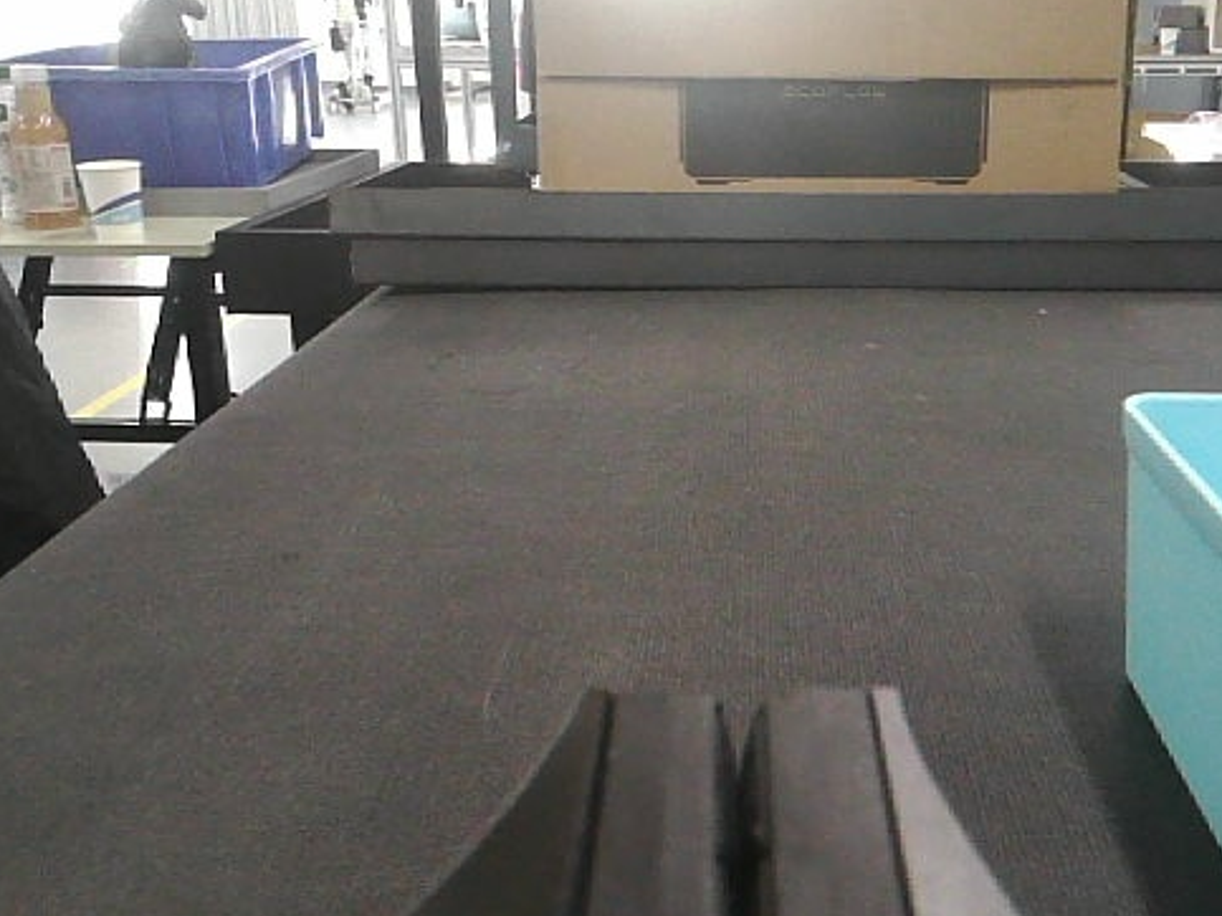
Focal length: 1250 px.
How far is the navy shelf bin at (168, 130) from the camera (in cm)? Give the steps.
Actual size ≈ 14.3 cm
Edges: (166, 70), (171, 188)
Size in the image = √((171 - 166)² + (188 - 70)²) = 118 px
Depth = focal length · actual size / size in the image = 1250 · 14.3 / 118 = 151.5 cm
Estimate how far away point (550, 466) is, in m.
0.659
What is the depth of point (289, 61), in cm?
176.2
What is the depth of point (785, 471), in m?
0.645
